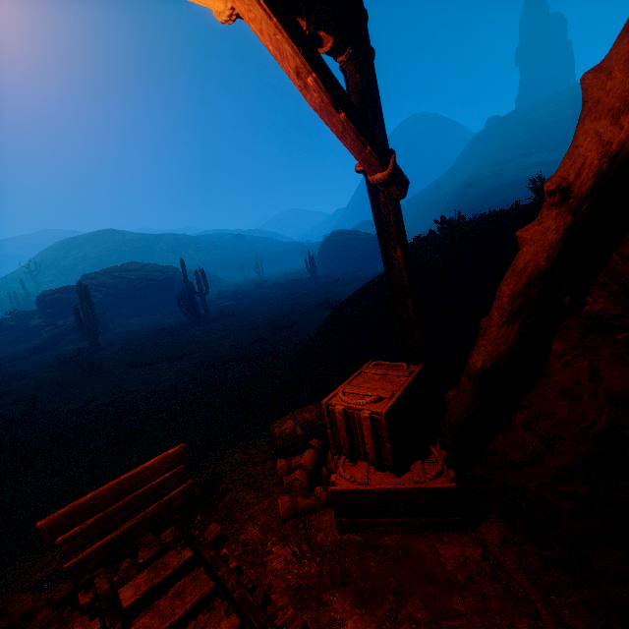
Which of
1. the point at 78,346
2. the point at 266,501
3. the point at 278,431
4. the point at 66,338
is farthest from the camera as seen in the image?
the point at 66,338

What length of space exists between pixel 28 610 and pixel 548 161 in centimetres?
5995

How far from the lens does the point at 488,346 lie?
2598 millimetres

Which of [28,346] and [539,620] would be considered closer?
[539,620]

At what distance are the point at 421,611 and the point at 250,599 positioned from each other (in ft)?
3.98

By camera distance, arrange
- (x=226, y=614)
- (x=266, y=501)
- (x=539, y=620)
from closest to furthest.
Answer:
1. (x=539, y=620)
2. (x=226, y=614)
3. (x=266, y=501)

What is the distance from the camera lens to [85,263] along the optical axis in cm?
7231

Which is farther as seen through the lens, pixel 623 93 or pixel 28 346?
pixel 28 346

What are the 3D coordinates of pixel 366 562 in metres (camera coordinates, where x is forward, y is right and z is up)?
(2.54, 0.42, -2.01)

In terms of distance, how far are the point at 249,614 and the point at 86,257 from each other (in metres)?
91.4

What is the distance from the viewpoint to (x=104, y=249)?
7706 centimetres

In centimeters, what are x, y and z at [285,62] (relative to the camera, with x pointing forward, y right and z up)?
(219, -20, 175)

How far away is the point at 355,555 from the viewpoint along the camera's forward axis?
8.56ft

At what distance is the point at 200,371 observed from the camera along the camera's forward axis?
384 inches

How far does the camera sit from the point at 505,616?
2049 mm

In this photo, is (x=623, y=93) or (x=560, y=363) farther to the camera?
(x=560, y=363)

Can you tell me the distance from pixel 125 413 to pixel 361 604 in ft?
23.9

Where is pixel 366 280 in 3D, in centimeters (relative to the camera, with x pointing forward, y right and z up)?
(2411, 396, 260)

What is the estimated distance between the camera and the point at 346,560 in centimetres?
259

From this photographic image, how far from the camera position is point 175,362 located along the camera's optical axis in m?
11.3

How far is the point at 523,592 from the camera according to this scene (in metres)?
2.14

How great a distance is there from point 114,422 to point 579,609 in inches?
323

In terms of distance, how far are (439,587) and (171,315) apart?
25129 mm
